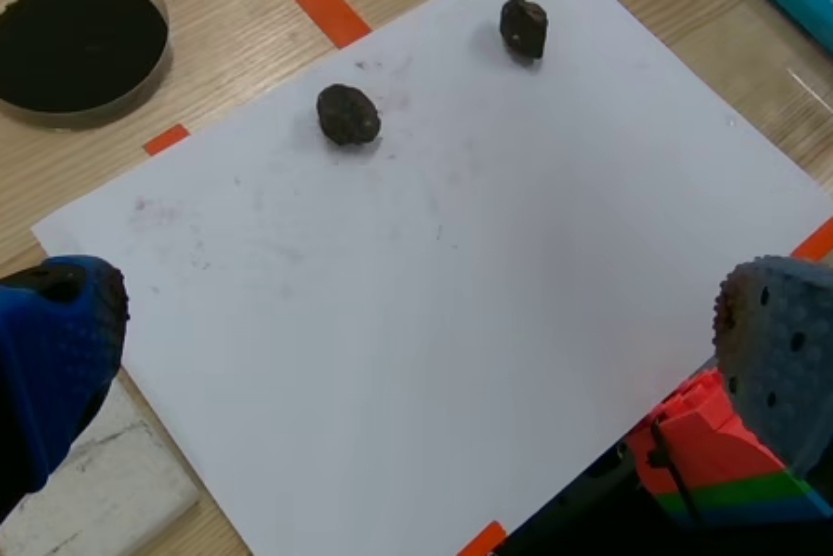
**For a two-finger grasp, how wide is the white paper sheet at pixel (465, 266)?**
About 21.2 cm

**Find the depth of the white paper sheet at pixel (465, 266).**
About 31.0 cm

